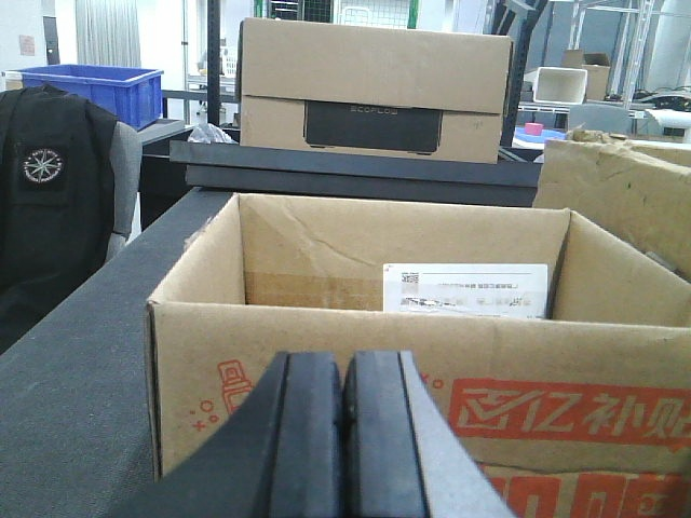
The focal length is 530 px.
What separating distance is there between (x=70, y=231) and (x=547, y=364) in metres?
1.051

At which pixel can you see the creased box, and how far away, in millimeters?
(617, 194), 383 millimeters

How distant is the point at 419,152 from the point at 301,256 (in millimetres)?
631

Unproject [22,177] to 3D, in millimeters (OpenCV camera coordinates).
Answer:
(-608, -113, 1052)

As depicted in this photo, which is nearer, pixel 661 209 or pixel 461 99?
pixel 661 209

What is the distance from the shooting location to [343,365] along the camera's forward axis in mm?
222

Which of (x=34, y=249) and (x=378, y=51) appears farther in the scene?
(x=34, y=249)

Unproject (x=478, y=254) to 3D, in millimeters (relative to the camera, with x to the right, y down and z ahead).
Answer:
(101, 13, 371)

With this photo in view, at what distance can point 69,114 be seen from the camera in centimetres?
106.3

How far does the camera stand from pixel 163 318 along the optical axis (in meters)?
0.205

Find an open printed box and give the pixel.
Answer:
(356, 325)

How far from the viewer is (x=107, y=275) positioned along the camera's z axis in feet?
1.944

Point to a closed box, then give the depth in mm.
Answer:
(373, 92), 918 mm

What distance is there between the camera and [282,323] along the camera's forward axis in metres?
0.206

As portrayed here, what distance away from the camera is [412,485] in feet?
0.222

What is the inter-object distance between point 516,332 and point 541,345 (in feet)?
0.035

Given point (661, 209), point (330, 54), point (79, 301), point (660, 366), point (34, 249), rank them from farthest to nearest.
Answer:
1. point (34, 249)
2. point (330, 54)
3. point (79, 301)
4. point (661, 209)
5. point (660, 366)

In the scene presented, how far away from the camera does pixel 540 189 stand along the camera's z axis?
0.546 metres

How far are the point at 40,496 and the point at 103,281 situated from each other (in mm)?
310

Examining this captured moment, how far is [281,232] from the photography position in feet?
1.203
